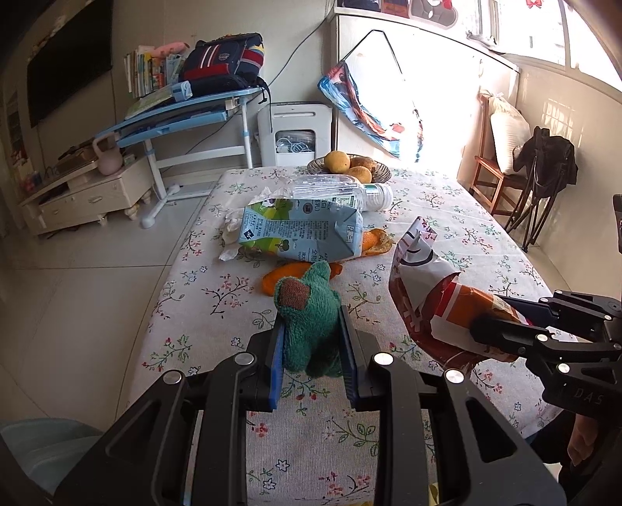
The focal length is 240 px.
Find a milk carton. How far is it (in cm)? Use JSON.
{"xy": [299, 232], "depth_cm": 23.7}
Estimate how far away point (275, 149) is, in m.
1.102
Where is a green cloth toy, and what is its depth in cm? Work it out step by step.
Pixel: (309, 323)
Endpoints: (284, 320), (339, 319)
Size in the image = sqrt((339 - 284)^2 + (320 - 319)^2) = 55 px
Physical size ≈ 2.6 cm
Distance = focal length * physical size / size in the image = 240 * 2.6 / 55 = 11.3 cm
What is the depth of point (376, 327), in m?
0.200
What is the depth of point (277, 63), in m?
0.981
